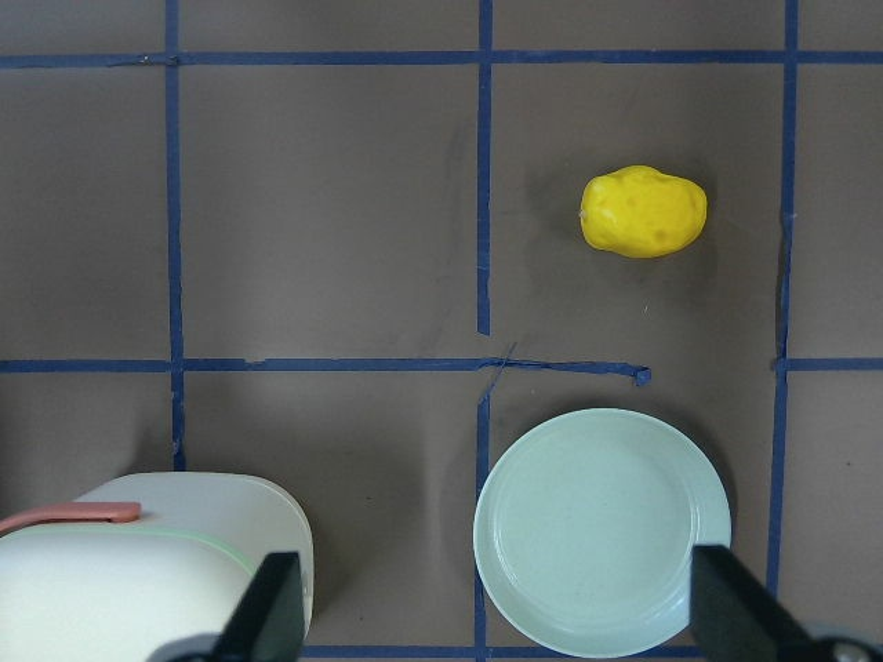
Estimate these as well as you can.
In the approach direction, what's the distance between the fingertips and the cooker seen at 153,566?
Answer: 183 mm from the fingertips.
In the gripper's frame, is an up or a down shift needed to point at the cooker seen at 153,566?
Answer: You'd move down.
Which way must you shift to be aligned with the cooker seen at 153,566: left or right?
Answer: My answer: left.
